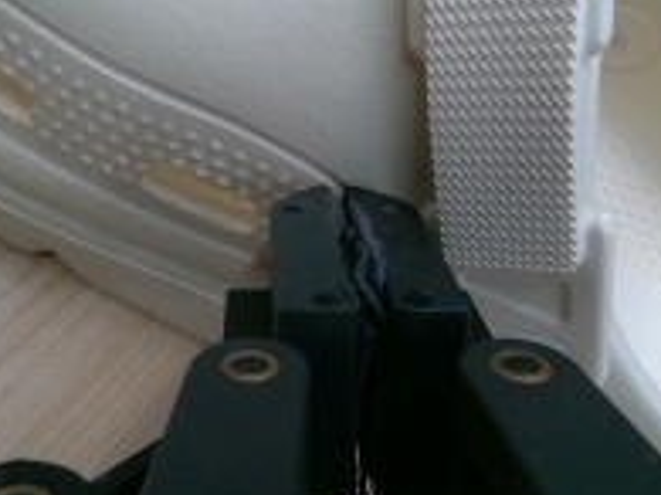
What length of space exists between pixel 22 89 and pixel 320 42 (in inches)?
1.64

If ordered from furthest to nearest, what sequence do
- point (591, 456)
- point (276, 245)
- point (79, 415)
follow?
1. point (79, 415)
2. point (276, 245)
3. point (591, 456)

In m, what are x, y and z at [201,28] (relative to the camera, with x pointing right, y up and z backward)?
(-0.016, 0.028, -0.092)

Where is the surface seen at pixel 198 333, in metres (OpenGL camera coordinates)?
(-0.025, -0.016, -0.138)

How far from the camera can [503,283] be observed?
103 mm

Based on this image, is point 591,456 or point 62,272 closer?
point 591,456

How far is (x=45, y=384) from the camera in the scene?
127 mm

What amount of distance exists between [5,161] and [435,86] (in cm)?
6.1

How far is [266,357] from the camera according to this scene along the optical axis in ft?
0.239

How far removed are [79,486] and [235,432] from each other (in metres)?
0.014

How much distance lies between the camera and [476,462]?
69mm

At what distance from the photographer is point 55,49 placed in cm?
9.1

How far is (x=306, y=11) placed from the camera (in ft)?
0.303

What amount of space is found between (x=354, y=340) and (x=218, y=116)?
0.036m

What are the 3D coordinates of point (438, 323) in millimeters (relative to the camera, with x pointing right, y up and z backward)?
(11, -8, -79)

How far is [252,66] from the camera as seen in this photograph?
0.309ft

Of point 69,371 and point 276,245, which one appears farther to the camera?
point 69,371

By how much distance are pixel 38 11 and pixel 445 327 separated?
64mm

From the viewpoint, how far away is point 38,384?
127 mm

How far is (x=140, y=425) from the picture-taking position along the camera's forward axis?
0.135 meters

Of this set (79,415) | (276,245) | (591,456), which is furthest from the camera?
(79,415)

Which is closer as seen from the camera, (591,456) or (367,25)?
(591,456)

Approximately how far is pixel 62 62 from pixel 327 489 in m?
0.062
